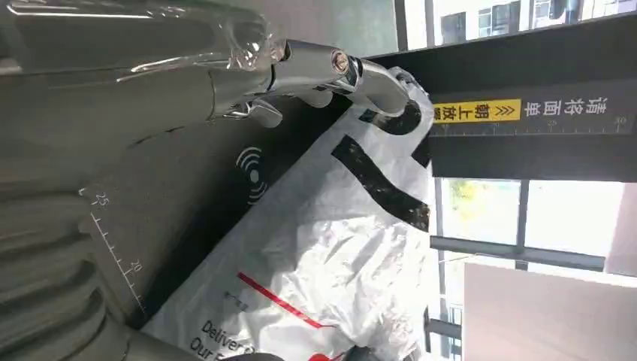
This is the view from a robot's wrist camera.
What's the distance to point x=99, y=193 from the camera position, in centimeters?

About 18.2 centimeters

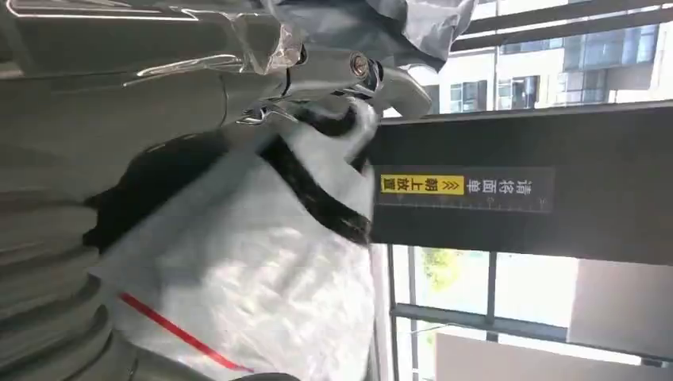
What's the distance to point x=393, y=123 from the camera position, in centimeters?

About 36.9 centimeters

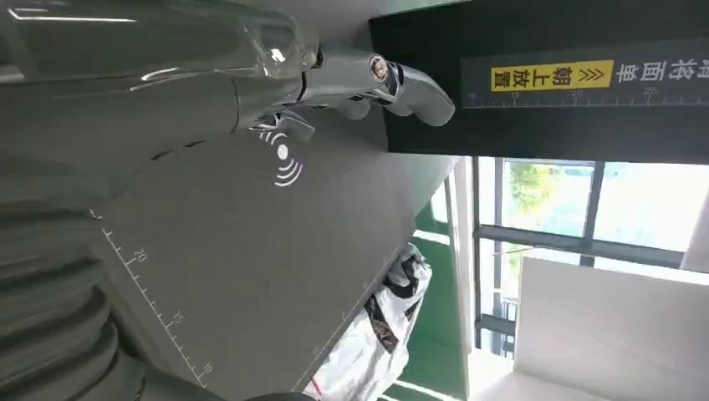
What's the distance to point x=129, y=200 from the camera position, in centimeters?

About 18.2 centimeters

